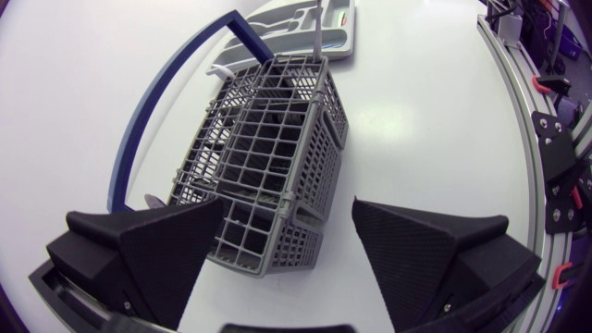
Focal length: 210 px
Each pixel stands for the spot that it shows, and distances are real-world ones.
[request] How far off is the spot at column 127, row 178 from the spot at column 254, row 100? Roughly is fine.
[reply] Around 14 centimetres.
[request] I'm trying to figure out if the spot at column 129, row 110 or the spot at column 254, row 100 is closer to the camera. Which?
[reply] The spot at column 254, row 100.
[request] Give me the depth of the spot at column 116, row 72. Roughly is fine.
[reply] Around 44 centimetres.
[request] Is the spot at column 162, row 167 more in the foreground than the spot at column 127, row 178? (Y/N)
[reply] N.
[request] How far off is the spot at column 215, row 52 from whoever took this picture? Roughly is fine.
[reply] Around 69 centimetres.
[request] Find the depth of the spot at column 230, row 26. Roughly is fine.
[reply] Around 18 centimetres.
